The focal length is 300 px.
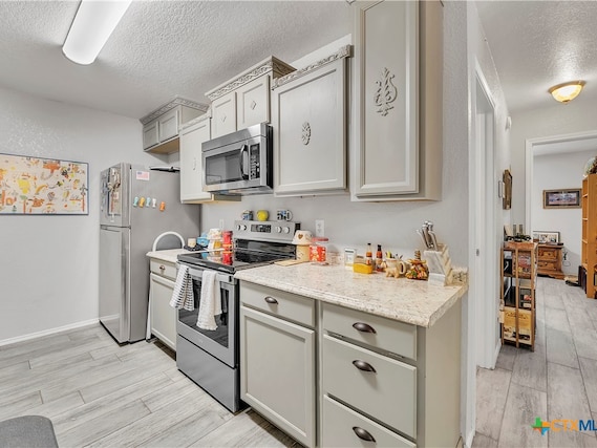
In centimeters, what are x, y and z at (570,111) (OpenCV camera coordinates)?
(311, -129, 359)

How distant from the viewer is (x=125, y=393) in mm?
2075

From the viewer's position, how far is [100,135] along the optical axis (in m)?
3.36

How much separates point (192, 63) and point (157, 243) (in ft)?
5.58

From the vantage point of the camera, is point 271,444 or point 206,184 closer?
point 271,444

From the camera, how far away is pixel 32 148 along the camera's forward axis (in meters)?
2.93

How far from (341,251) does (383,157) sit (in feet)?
2.54

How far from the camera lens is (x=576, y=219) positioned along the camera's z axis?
6.16 metres

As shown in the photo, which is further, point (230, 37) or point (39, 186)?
point (39, 186)

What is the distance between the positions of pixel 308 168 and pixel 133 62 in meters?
1.76

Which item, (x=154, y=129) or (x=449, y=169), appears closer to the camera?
(x=449, y=169)

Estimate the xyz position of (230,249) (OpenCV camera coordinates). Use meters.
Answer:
(-0.63, 0.23, 2.72)

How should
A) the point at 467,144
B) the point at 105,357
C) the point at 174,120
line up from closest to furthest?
1. the point at 467,144
2. the point at 105,357
3. the point at 174,120

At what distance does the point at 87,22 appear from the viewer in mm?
1787

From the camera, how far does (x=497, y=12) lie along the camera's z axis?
1.99 m

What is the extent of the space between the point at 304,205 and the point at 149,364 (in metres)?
1.88

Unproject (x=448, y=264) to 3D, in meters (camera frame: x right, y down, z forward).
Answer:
(0.76, 0.21, 1.57)

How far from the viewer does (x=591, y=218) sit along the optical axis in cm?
445

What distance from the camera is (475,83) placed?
1860 millimetres

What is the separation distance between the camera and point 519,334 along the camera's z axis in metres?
2.79

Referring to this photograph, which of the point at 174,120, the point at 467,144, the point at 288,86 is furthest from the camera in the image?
the point at 174,120

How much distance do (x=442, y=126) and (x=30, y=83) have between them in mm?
3487

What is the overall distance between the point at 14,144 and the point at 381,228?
11.6 ft
